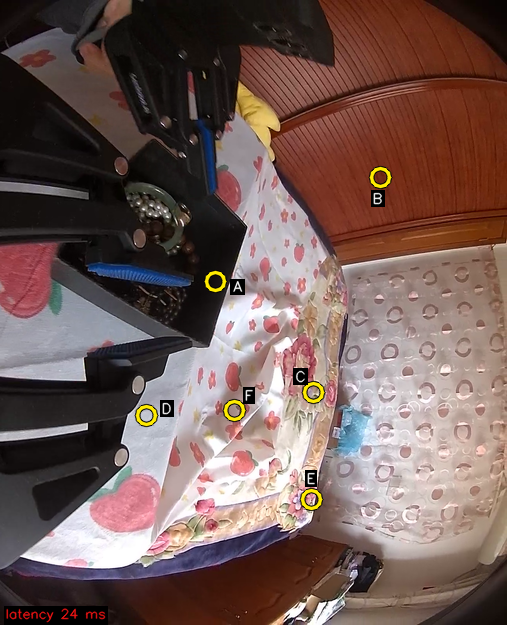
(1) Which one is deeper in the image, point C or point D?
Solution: Point C
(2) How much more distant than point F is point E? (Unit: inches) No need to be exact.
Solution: About 12 inches
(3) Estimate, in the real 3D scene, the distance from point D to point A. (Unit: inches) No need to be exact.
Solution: About 5 inches
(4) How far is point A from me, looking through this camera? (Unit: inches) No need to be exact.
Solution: About 8 inches
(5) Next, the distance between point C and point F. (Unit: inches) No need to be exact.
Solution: About 23 inches
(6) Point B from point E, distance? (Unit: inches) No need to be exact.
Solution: About 60 inches
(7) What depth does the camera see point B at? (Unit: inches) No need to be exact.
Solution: About 31 inches
